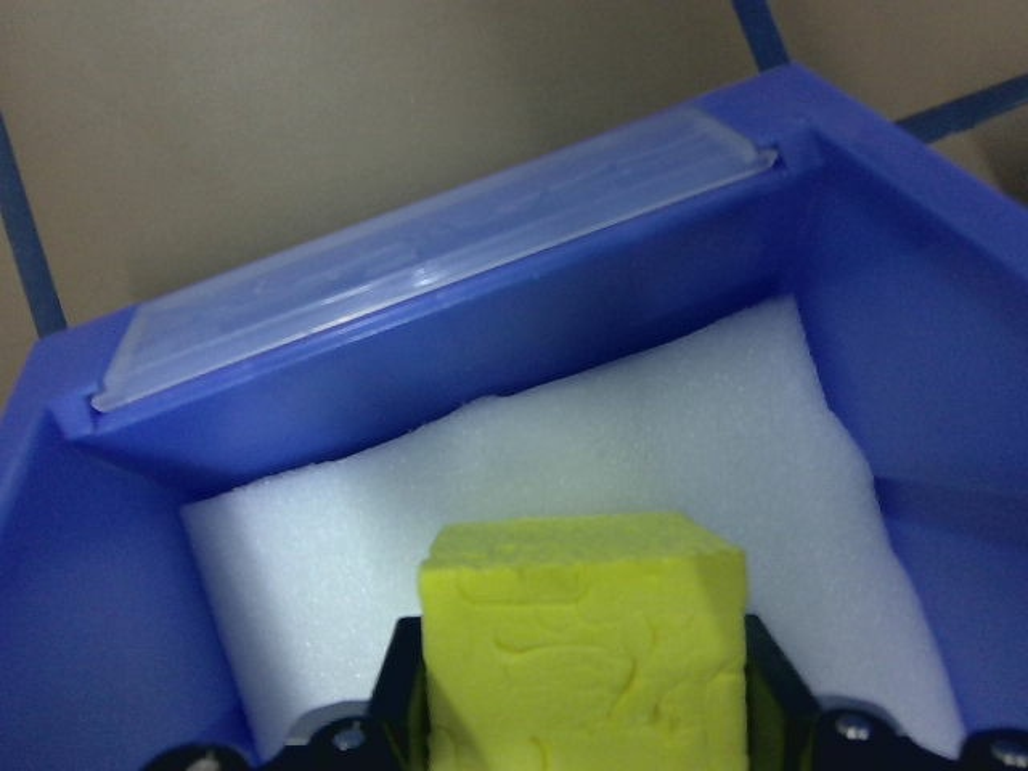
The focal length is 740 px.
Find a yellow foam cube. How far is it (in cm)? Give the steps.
Location: (587, 643)
Opposite edges: (425, 643), (744, 641)
Span in pixels = √((744 - 425)² + (643 - 641)²) = 319 px
Actual span ≈ 5.5 cm
Depth = focal length · actual span / span in pixels = 740 · 5.5 / 319 = 12.8 cm
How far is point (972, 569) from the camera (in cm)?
15.4
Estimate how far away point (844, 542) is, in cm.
18.4
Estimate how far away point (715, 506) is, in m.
0.187
